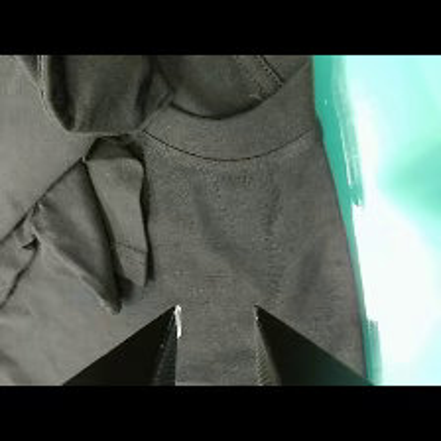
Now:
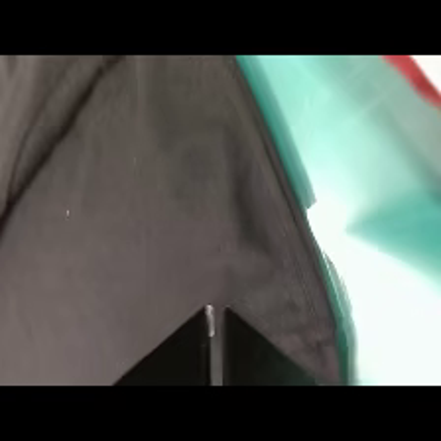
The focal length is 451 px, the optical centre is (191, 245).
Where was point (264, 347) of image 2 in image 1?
on the gripper
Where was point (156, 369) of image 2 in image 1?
on the gripper
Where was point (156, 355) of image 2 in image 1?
on the gripper
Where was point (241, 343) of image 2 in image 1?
on the gripper
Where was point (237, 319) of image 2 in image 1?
on the gripper
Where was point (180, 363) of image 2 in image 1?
on the gripper
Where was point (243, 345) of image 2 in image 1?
on the gripper
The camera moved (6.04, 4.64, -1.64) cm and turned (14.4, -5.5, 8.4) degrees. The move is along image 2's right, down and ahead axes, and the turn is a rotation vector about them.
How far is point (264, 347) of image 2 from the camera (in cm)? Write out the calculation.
Same point in image 1: it moves with the camera, so can't triangulate
Depth by eye ≈ 12.6 cm
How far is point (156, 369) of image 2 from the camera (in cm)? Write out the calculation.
Same point in image 1: it moves with the camera, so can't triangulate
Depth by eye ≈ 11.4 cm
